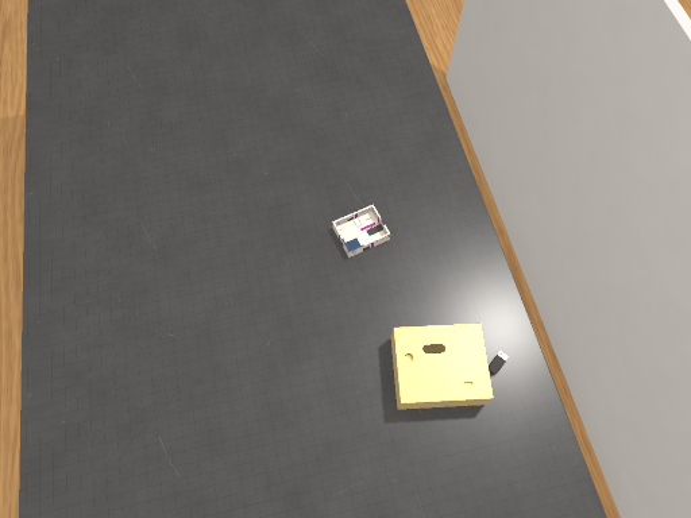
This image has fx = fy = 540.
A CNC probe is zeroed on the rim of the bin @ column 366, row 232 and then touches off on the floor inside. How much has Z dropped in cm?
approx. 1.8 cm
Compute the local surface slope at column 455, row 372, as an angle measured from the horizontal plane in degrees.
approx. 0°
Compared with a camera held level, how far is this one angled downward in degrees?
approx. 65°
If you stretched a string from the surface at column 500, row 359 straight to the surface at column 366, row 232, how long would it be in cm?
approx. 29.0 cm
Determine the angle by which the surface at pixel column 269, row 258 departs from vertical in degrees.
approx. 90°
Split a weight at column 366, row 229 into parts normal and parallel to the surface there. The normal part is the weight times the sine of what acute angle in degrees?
approx. 90°
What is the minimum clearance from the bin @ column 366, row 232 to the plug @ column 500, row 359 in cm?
approx. 24.7 cm
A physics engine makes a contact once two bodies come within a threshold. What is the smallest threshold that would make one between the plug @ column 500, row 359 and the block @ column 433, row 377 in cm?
approx. 1.1 cm
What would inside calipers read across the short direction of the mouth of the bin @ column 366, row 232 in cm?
approx. 5.6 cm
